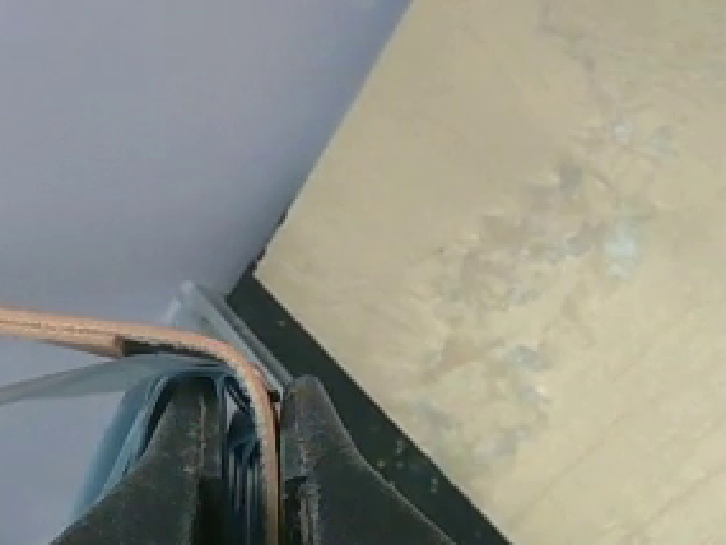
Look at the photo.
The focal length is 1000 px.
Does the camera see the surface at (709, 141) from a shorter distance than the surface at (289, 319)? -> Yes.
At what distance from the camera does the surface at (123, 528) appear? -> It's about 3.5 in away.
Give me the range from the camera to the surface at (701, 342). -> Close to 18.2 in.
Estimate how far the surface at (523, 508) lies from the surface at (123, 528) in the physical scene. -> 17.2 in
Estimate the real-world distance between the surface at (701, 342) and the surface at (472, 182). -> They're about 6.6 in apart.
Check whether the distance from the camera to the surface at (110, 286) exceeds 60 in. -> No.
